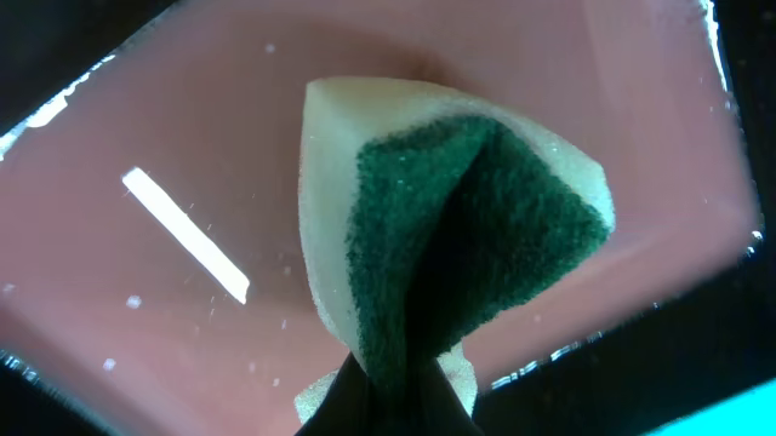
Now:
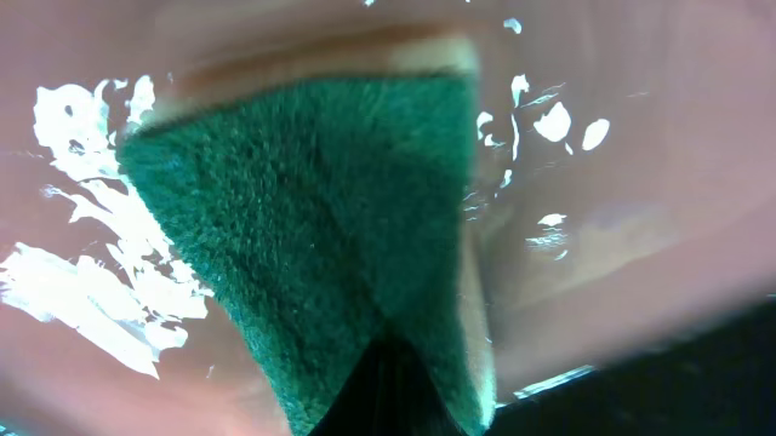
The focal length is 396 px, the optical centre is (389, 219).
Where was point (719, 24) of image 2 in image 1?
[577, 121]
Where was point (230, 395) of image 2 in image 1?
[260, 392]
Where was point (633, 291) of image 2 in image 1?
[555, 302]
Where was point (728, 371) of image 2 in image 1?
[628, 359]
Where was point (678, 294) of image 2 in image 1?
[591, 304]
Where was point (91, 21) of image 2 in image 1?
[170, 148]
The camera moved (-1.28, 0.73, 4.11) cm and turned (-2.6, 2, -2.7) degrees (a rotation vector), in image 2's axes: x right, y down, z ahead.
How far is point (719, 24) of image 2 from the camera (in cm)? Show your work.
Match in image 1: (577, 121)
Lens distortion: small
Corrected for the turn = (577, 121) rotated by (2.6, -2, 2.7) degrees = (567, 112)
Parallax in x = 567 - 719 = -152 px
Pixels from centre = 567 - 389 = 178 px
Depth = (focal length * move right - pixels from centre * move ahead) / parallax = (396 * (-1.28) - 178 * 4.11) / (-152) = (-506.88 - 731.58) / (-152) = -1238.46 / (-152) = 8.1 cm
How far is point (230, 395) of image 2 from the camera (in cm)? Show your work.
Match in image 1: (260, 392)
Lens distortion: small
Corrected for the turn = (260, 392) rotated by (2.6, -2, 2.7) degrees = (239, 366)
Parallax in y = 366 - 395 = -29 px
Pixels from centre = 366 - 219 = 147 px
Depth = (focal length * move down - pixels from centre * move ahead) / parallax = (396 * 0.73 - 147 * 4.11) / (-29) = (289.08 - 604.17) / (-29) = -315.09 / (-29) = 10.9 cm
